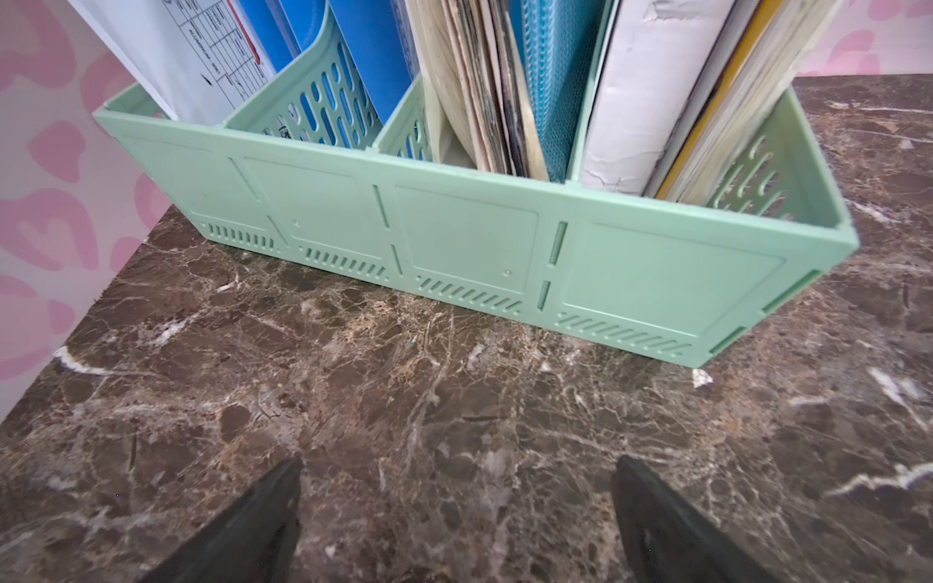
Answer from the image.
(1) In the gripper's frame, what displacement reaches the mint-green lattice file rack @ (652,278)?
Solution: Right 7.8 centimetres, then up 3.4 centimetres, then forward 5.6 centimetres.
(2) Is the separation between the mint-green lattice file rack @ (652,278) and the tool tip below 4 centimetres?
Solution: No.
